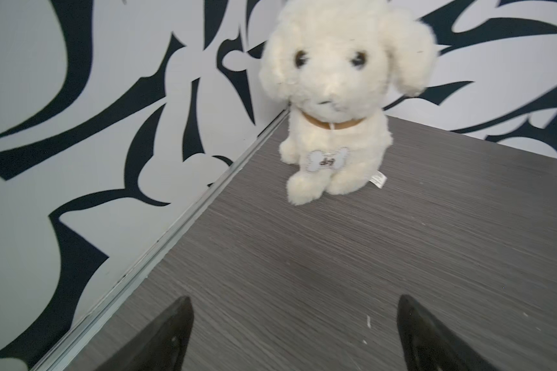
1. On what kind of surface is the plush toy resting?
The plush toy is resting on a dark grey surface with a streaked, wood-like grain.
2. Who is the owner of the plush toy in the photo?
The photo cannot show that.
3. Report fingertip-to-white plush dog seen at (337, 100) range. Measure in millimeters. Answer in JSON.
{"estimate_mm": 171}
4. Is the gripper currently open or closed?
The gripper is open, as its two fingers are spread apart.
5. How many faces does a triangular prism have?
Five faces.
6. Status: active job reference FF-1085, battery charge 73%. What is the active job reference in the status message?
The active job reference is FF-1085.
